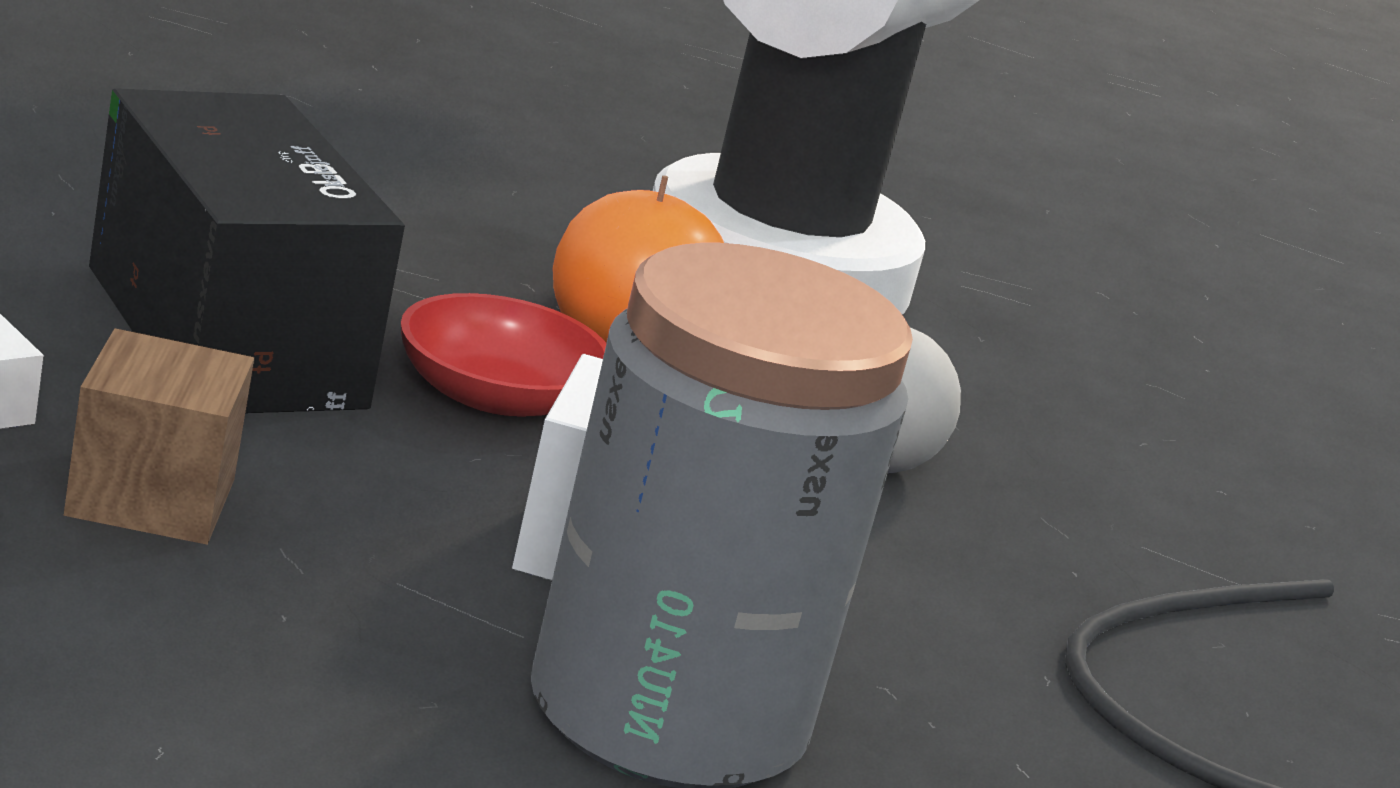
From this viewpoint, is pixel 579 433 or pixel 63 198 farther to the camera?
pixel 63 198

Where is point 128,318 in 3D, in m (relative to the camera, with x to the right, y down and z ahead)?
(-0.209, -0.028, 0.898)

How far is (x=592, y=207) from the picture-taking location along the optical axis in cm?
95.6

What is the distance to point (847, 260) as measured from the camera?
1031 millimetres

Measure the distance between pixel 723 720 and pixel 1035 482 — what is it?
0.969 ft

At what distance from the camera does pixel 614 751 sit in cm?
70.1

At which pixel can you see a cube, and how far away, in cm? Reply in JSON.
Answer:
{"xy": [158, 436], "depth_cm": 75.7}

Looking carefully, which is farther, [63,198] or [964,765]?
[63,198]

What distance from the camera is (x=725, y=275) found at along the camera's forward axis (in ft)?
2.27

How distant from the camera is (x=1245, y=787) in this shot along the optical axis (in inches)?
30.39

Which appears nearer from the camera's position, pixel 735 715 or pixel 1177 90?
pixel 735 715

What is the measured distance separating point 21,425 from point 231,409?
9.7cm

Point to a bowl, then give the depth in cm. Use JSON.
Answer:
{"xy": [496, 350], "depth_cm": 94.0}

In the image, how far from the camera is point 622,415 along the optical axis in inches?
26.52

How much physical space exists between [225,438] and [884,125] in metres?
0.38

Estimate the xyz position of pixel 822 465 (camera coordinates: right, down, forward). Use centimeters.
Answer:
(3.3, 1.9, 66.3)

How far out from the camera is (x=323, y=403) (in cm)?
87.1

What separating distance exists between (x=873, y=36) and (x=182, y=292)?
0.30 metres

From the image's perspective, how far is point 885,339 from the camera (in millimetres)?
676
